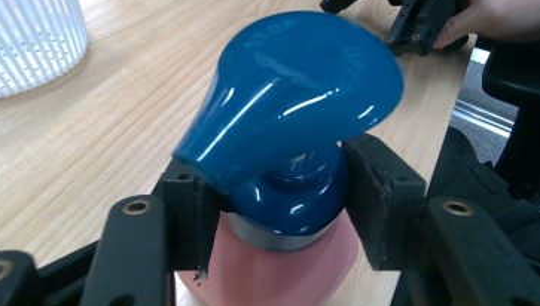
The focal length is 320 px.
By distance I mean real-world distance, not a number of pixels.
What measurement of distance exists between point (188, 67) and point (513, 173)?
0.387 m

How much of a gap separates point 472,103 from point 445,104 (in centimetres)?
105.5

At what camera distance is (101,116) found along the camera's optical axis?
0.836ft

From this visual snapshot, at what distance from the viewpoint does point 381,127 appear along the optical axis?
0.279 m

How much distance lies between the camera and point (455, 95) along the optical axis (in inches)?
12.27

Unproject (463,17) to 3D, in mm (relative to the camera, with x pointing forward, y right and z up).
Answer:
(276, 161, 114)

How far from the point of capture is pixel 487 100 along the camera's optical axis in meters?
1.199

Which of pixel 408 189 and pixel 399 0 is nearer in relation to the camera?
pixel 408 189

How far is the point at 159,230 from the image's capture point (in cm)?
6.4

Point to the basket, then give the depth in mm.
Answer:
[11, 40], 223 mm

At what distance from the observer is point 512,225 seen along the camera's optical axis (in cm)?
25.8

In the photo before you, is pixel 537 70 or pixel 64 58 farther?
pixel 537 70

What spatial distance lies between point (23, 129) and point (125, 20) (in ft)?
0.511

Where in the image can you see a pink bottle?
(278, 285)

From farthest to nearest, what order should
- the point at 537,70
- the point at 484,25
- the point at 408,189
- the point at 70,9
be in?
the point at 537,70 → the point at 484,25 → the point at 70,9 → the point at 408,189

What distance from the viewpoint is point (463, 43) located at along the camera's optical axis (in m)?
0.341

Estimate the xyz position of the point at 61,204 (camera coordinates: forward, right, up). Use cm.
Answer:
(20.9, -13.9, -3.4)

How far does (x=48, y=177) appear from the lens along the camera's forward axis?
0.719 feet

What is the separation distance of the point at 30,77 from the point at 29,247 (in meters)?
0.139
